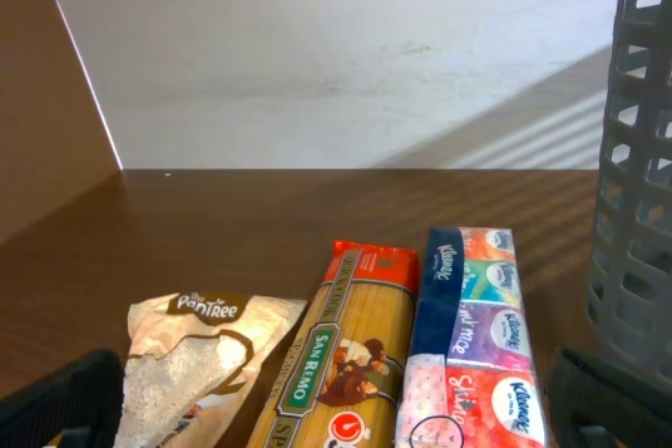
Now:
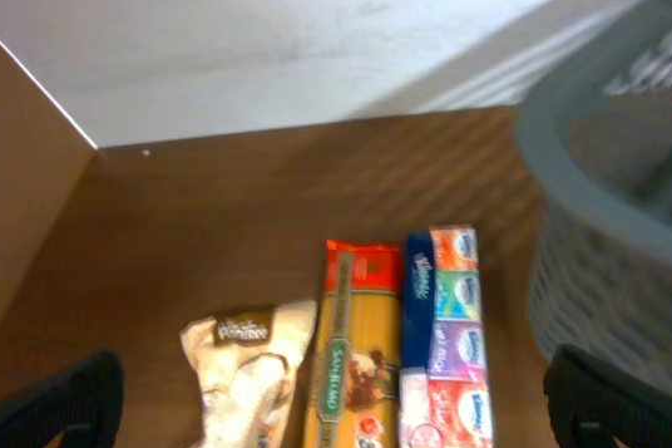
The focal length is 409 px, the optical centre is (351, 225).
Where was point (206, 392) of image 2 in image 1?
[133, 356]
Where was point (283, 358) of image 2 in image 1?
[249, 341]
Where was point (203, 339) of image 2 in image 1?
[156, 306]
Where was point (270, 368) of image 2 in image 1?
[228, 348]
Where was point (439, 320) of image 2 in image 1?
[464, 301]
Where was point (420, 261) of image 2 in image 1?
[443, 247]
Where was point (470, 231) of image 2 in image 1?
[506, 230]
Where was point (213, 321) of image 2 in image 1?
[176, 295]
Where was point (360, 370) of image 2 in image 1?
[348, 358]
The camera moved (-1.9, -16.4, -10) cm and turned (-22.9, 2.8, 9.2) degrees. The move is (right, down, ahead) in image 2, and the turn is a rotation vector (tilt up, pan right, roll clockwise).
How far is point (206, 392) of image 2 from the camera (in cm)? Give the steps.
Match in image 1: (133, 356)
Lens distortion: small
Corrected for the turn = (133, 356) rotated by (22.9, -2.8, -9.2) degrees = (131, 223)
Shift in y = 223 - 392 = -169 px
Pixels from centre = 223 - 225 = -2 px
Depth = (focal length * move down - pixels from centre * move ahead) / shift = (409 * (-16.4) - (-2) * (-10)) / (-169) = (-6707.6 - 20) / (-169) = -6727.6 / (-169) = 39.8 cm
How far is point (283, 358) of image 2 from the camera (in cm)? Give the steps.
Match in image 1: (249, 341)
Lens distortion: small
Corrected for the turn = (249, 341) rotated by (22.9, -2.8, -9.2) degrees = (238, 191)
Shift in y = 191 - 358 = -167 px
Pixels from centre = 191 - 225 = -34 px
Depth = (focal length * move down - pixels from centre * move ahead) / shift = (409 * (-16.4) - (-34) * (-10)) / (-167) = (-6707.6 - 340) / (-167) = -7047.6 / (-167) = 42.2 cm
